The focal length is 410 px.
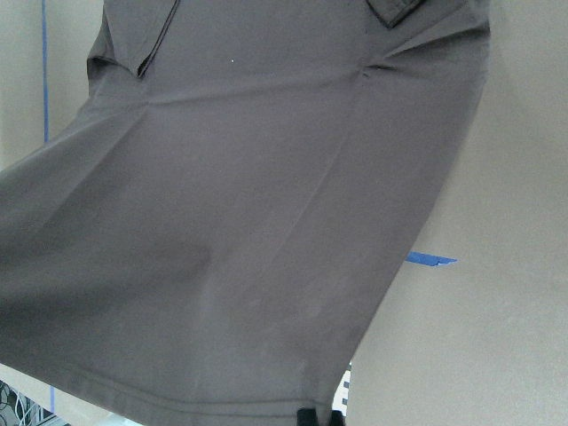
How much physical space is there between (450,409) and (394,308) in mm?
104

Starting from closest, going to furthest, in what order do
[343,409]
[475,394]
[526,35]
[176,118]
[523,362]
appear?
[526,35] → [523,362] → [475,394] → [343,409] → [176,118]

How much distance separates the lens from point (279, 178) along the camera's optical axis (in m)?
0.419

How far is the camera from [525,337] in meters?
0.345

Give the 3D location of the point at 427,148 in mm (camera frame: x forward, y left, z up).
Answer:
(363, -126, 56)

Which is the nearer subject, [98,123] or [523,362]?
[523,362]

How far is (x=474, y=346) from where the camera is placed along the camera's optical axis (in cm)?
36.6

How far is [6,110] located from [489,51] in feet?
2.391

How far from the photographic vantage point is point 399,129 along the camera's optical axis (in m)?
0.373

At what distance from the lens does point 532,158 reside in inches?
12.90

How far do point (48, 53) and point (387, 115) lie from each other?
535mm

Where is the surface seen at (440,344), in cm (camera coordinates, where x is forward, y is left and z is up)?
(38.0, -14.4, -12.3)

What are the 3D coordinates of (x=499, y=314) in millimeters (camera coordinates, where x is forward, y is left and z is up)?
(353, -184, -89)

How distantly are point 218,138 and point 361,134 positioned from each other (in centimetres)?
16.4

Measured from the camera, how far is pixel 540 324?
0.338 metres

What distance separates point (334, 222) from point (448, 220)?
101mm

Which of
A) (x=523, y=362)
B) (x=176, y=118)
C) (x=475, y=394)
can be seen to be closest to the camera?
(x=523, y=362)

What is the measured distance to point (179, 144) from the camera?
1.572ft

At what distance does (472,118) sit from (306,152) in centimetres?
15.3

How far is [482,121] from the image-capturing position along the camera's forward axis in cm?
34.2

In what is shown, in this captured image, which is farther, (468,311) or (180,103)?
(180,103)

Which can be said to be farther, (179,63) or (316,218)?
(179,63)

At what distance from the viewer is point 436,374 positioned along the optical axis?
0.385 m
